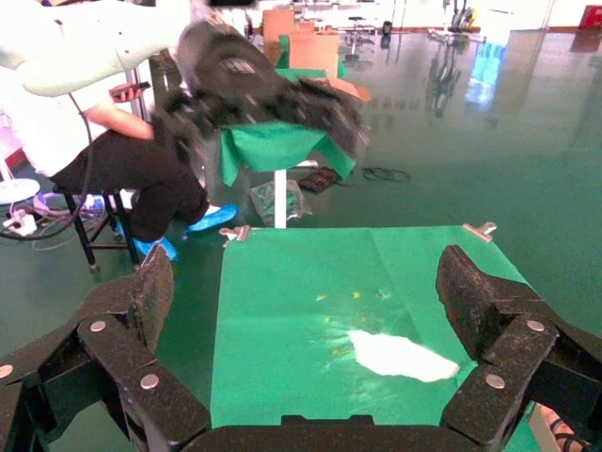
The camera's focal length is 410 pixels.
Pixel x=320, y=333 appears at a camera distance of 687mm.
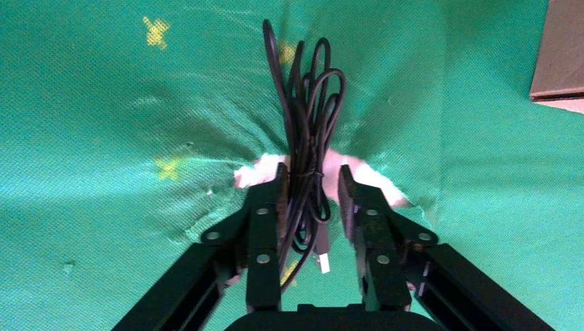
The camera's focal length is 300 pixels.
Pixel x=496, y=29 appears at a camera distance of 181mm.
